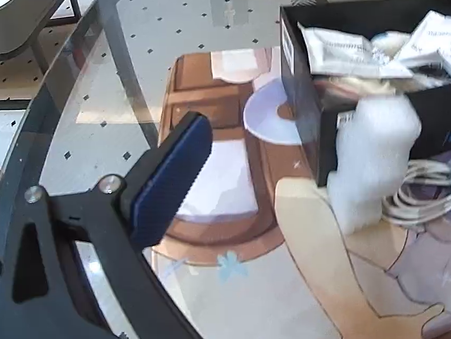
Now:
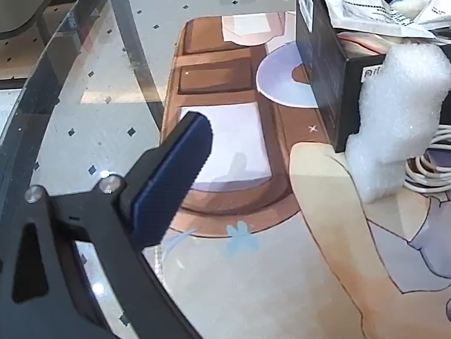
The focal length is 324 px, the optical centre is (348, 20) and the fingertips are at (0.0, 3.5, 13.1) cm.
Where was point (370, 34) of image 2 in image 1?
[348, 77]
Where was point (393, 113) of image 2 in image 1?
[365, 158]
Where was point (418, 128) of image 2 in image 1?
[387, 172]
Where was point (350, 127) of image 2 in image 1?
[329, 166]
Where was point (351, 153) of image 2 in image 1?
[331, 189]
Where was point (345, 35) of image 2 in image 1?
[322, 81]
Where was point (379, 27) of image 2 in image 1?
[358, 69]
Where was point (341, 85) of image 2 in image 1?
[319, 130]
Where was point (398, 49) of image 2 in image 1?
[367, 101]
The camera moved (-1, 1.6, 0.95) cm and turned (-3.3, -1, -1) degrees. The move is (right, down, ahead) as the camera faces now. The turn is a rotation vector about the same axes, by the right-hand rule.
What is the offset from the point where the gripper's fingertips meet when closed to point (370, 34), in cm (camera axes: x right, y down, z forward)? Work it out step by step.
Same point in image 1: (348, 77)
Lens distortion: small
With the camera's turn undone = (348, 77) rotated by (3.3, 1, 1) degrees = (353, 58)
Disparity in y = 58 − 34 = 24 px
Pixels from centre = 58 − 20 = 38 px
Depth = (focal length × move down − pixels from centre × move ahead) / disparity = (324 × 1.6 − 38 × 0.95) / 24 = (518.4 − 36.1) / 24 = 482.3 / 24 = 20.1 cm
Right of the camera = (x − centre x) × depth / focal length = (370 − 348) × 20.1 / 324 = 1.4 cm
Down from the camera = (y − centre y) × depth / focal length = (34 − 20) × 20.1 / 324 = 0.9 cm
Offset = (right, down, depth) − fingertips = (1.4, 0.9, 20.1) − (0.0, 3.5, 13.1) = (1.4, -2.6, 7.0) cm
Between the fingers? no
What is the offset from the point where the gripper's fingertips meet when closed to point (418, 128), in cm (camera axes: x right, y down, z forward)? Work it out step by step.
Same point in image 1: (387, 172)
Lens distortion: significant, but it mostly cancels in the depth
With the camera's turn undone = (387, 172) rotated by (3.3, 1, 1) degrees = (389, 151)
Disparity in x = 389 − 418 = -29 px
Pixels from centre = 389 − 348 = 41 px
Depth = (focal length × move right − pixels from centre × move ahead) / disparity = (324 × (-1) − 41 × 0.95) / (-29) = (-324 − 38.95) / (-29) = -362.95 / (-29) = 12.5 cm
Right of the camera ≈ 2.9 cm
Down from the camera ≈ 4.4 cm
Offset = (right, down, depth) − fingertips = (2.9, 4.4, 12.5) − (0.0, 3.5, 13.1) = (2.9, 0.9, -0.6) cm
Between the fingers? maybe
